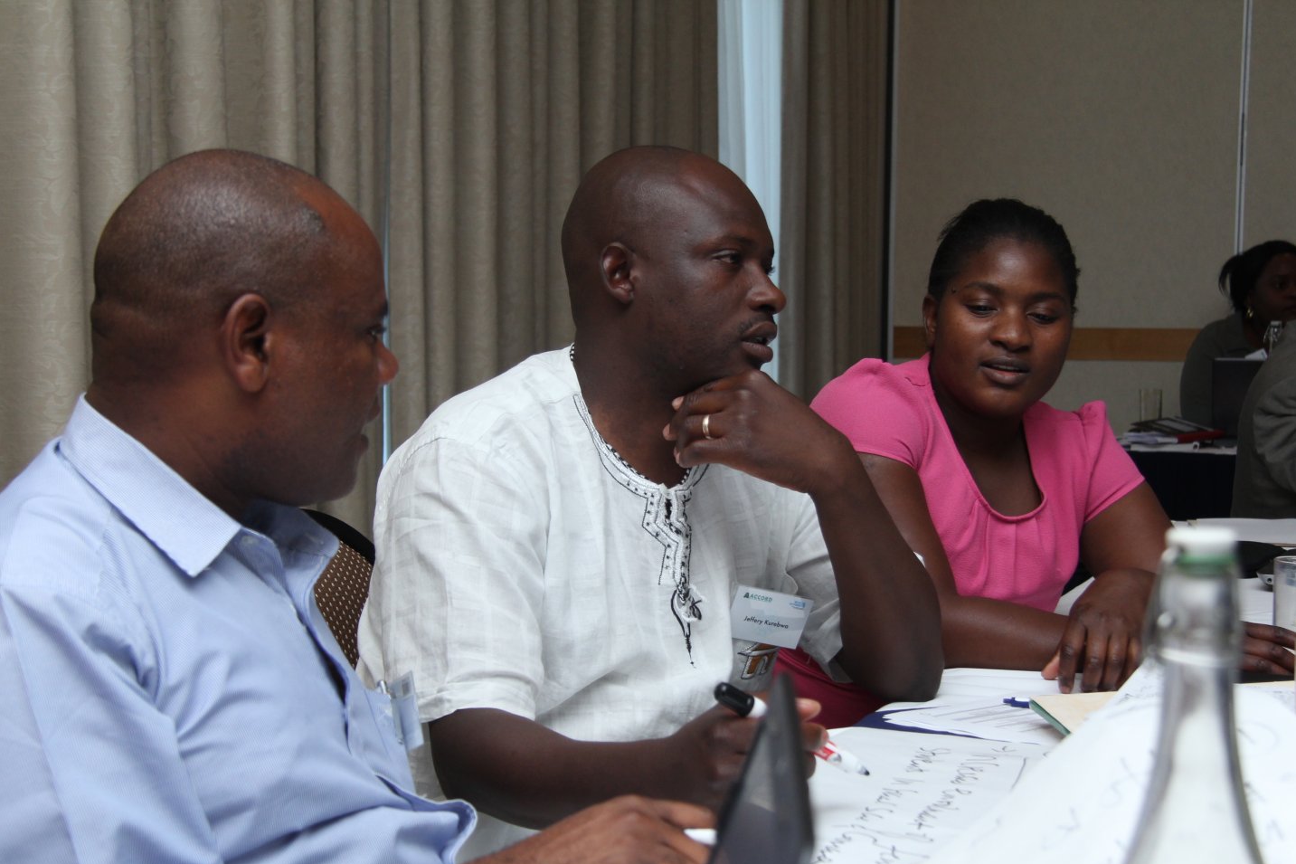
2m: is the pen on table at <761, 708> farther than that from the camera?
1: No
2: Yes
1
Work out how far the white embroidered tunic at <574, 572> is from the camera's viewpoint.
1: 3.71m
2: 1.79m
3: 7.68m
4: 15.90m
2
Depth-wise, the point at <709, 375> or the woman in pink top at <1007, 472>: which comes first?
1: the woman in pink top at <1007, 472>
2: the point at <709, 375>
2
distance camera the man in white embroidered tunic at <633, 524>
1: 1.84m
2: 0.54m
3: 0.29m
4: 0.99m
1
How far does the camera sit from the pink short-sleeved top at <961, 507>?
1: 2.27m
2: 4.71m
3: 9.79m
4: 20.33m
1
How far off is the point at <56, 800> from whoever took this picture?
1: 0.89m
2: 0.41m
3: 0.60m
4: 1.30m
4
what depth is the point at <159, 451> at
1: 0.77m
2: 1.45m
2
